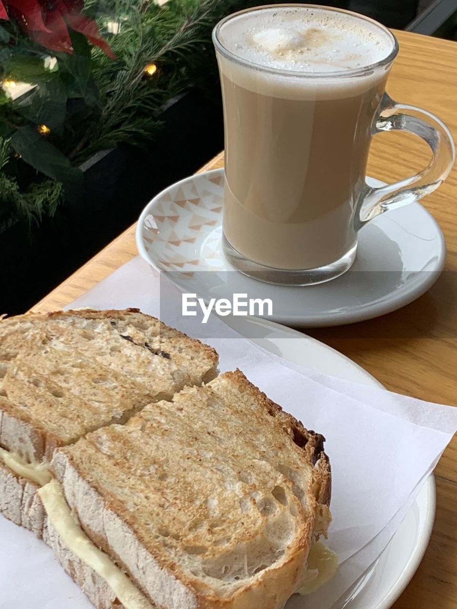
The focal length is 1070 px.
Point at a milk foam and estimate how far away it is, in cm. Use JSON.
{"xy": [306, 39], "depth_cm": 47.4}
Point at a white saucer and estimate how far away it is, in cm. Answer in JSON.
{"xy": [329, 303], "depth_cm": 48.5}
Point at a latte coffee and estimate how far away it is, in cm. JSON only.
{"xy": [298, 129], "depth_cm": 46.2}
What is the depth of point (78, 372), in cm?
42.1
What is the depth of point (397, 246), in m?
0.522
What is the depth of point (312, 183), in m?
0.478
